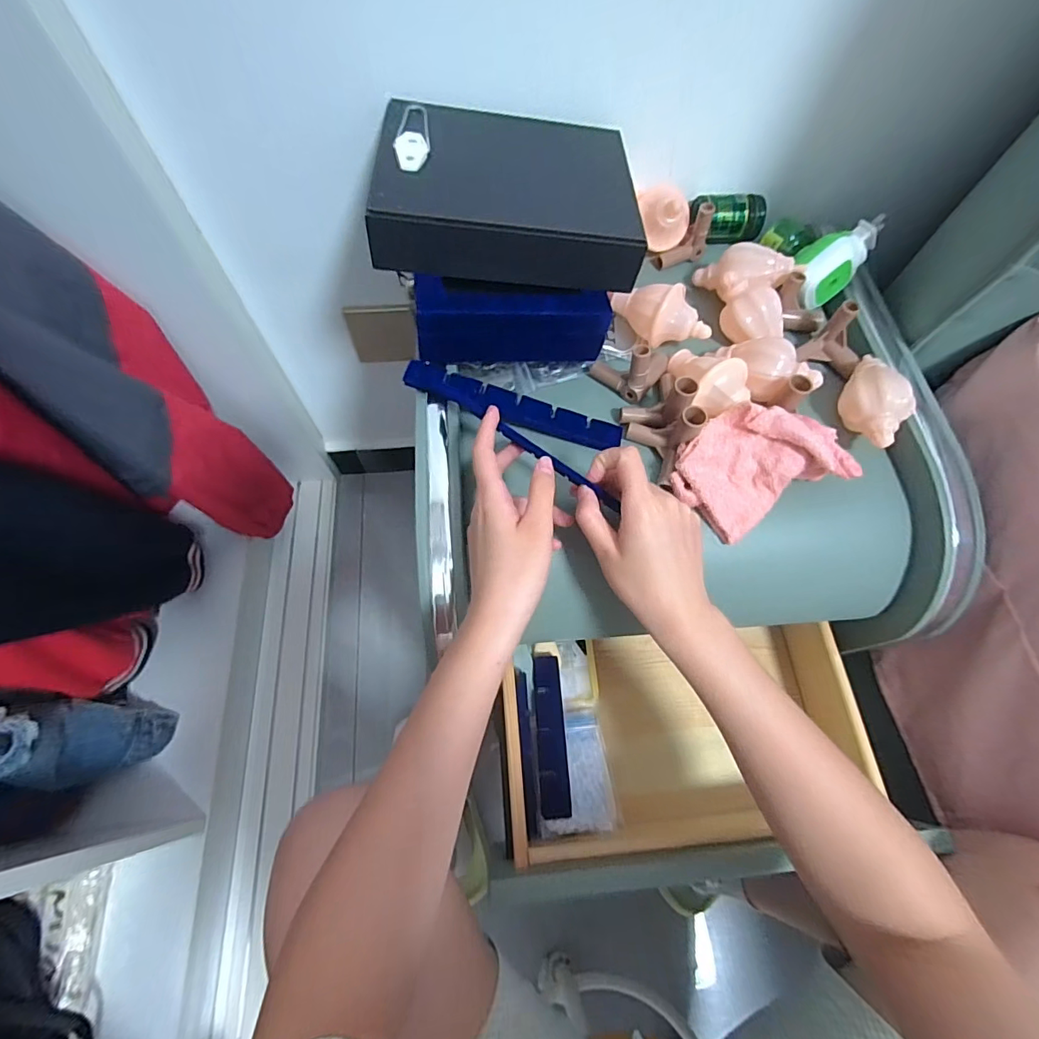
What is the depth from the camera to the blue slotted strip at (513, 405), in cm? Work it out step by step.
Edges: (404, 373), (620, 444)
True size across the view ≈ 18.7 cm
Size in the image = √((620 - 404)² + (444 - 373)²) = 227 px
Focal length ≈ 470 px
Distance = focal length × true size / size in the image = 470 × 18.7 / 227 = 38.7 cm
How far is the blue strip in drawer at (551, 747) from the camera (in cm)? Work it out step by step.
Edges: (545, 652), (556, 821)
True size across the view ≈ 15.6 cm
Size in the image = √((556 - 545)² + (821 - 652)²) = 169 px
Distance = focal length × true size / size in the image = 470 × 15.6 / 169 = 43.4 cm
